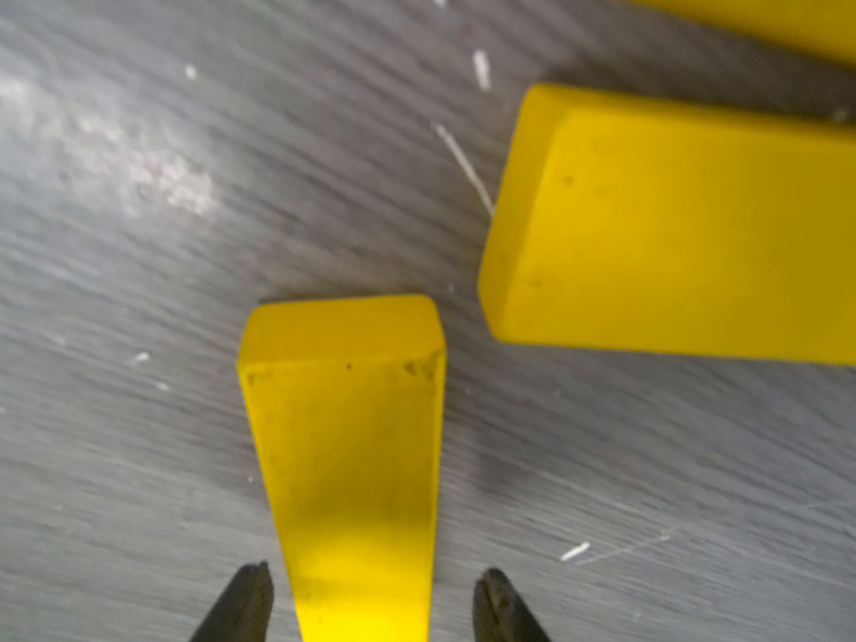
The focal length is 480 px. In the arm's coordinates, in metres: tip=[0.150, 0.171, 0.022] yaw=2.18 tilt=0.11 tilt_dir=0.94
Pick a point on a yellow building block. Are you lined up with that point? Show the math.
Yellow building block: pixel (342, 364)
Going straight down, the gripper lands at: (397, 588)
Error right in the picture ≈ -0.007 m
Error up in the picture ≈ 0.055 m
Picture right, in the arm's axes = (cos(yaw), sin(yaw)) = (cos(2.18), sin(2.18)) = (-0.572, 0.820)
Picture up, in the arm's axes = (-sin(yaw), cos(yaw)) = (-0.820, -0.572)
Move = error right × picture right + error up × picture up = -0.007 × (-0.572, 0.820) + 0.055 × (-0.820, -0.572) = (-0.041, -0.037) m
Goal = tip + move = (0.150, 0.171) + (-0.041, -0.037) = (0.109, 0.134) m
Length of the move = √((-0.041)² + (-0.037)²) = 0.055 m
Lined up (within 0.02 m)? 0.055 ≥ 0.02, so no
